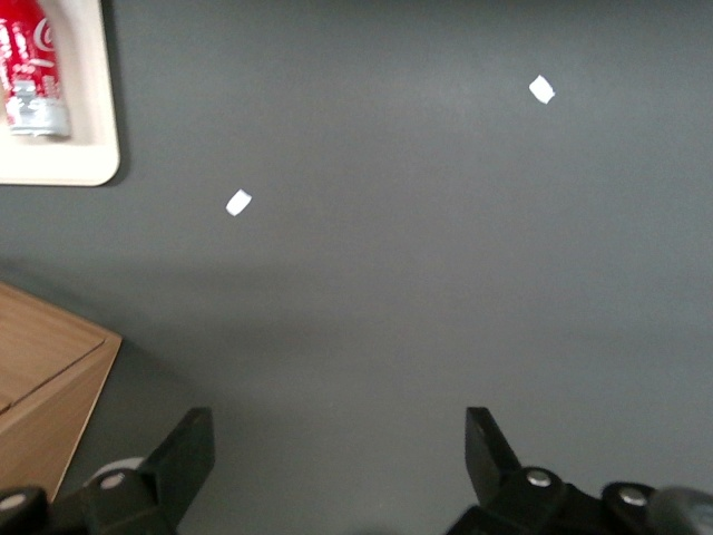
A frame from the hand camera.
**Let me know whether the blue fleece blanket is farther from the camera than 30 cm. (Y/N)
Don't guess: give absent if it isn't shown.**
absent

**Determine the distance from the spot at pixel x=194, y=139 to the spot at pixel x=380, y=420.**
43.0 cm

**Work out how far the spot at pixel x=218, y=443 is from the camera's viewpoint.**
59.4 cm

